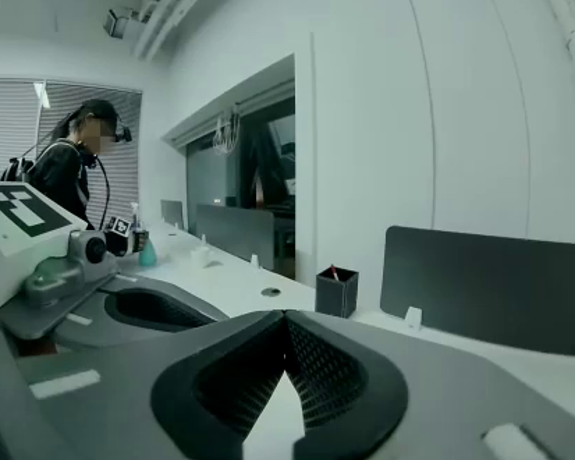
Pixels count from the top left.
Pixel (462,325) is at a depth of 14.9 inches.
Comparing how far pixel (98,187) and pixel (263,101) are from the camera, the nearer is pixel (263,101).
In the depth comparison of pixel (446,241) and pixel (326,110), the closer one is pixel (446,241).
Pixel (138,106) has a depth from the camera of 73.3 inches.
Going straight from pixel (98,187) to pixel (462,325) covers 114.0 inches.
The straight-line distance between pixel (291,11) and pixel (326,110) is 26.0 inches.
The camera sees pixel (291,11) at a depth of 29.4 inches.
